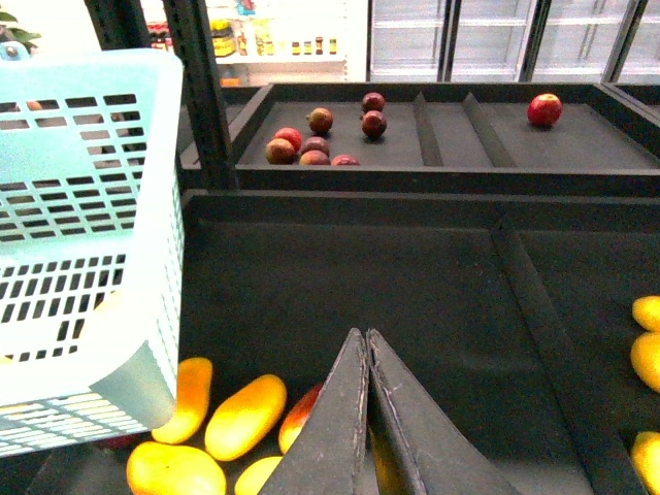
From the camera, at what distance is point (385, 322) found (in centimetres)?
65.3

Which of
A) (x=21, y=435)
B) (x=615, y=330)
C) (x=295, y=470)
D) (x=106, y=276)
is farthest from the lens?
(x=615, y=330)

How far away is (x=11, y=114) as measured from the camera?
13.37 inches

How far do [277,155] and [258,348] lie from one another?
58.4 cm

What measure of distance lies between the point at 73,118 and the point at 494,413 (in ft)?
1.860

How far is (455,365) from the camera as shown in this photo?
0.581 meters

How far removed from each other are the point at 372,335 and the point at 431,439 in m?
0.033

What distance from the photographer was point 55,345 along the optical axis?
14.51 inches

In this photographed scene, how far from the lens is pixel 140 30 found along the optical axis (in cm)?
73.4

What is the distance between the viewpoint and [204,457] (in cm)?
45.6

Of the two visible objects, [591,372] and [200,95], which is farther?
[200,95]

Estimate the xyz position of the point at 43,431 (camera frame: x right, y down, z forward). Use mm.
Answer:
(-191, 119, 270)

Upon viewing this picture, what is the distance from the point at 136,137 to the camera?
36.2 cm

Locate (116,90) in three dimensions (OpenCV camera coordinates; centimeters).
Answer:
(-17.7, -13.4, 33.6)

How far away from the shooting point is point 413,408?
0.072 meters

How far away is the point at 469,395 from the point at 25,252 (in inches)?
21.69
